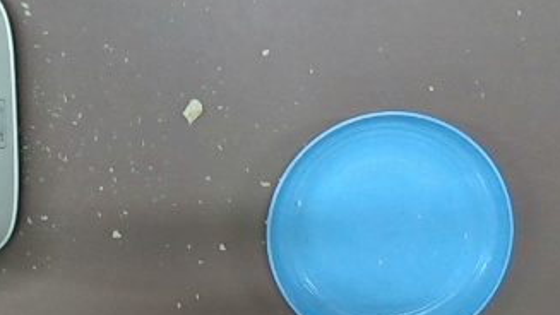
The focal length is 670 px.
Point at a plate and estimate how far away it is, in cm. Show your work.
Position in the image: (391, 223)
Endpoints: (268, 231), (512, 231)
Size in the image = 512 - 268 = 244 px
Actual size ≈ 19.9 cm
Depth = focal length · actual size / size in the image = 670 · 19.9 / 244 = 54.6 cm
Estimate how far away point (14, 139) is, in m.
0.53
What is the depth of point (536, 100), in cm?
54.4
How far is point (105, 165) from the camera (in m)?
0.55
